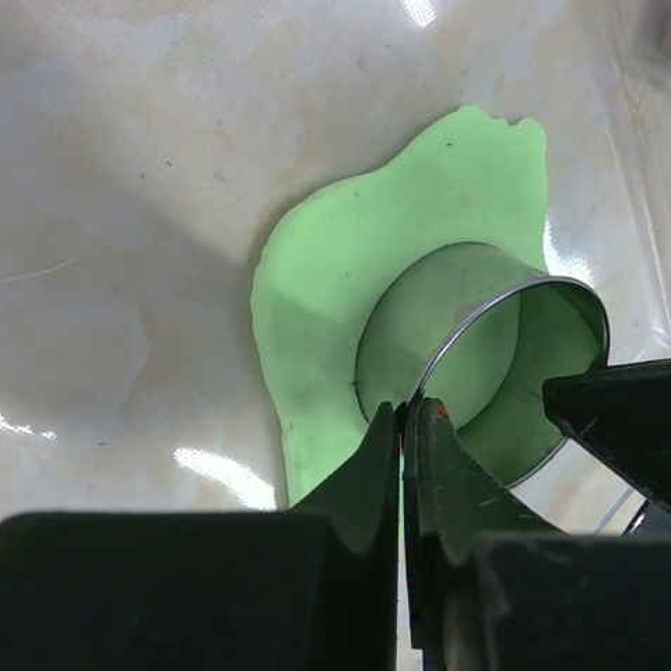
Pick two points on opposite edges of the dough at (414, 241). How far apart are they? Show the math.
Actual size ≈ 10.7 cm
Endpoints: (267, 384), (536, 123)
Apparent size = √((536 − 267)² + (384 − 123)²) = 375 px
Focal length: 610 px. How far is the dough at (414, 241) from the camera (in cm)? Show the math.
Distance from the camera = focal length × actual size ÷ apparent size = 610 × 10.7 ÷ 375 = 17.4 cm
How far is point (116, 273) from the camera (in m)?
0.124
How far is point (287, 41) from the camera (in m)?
0.126
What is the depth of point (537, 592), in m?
0.031
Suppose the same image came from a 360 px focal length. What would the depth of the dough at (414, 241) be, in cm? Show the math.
Distance from the camera = focal length × actual size ÷ apparent size = 360 × 10.7 ÷ 375 = 10.3 cm
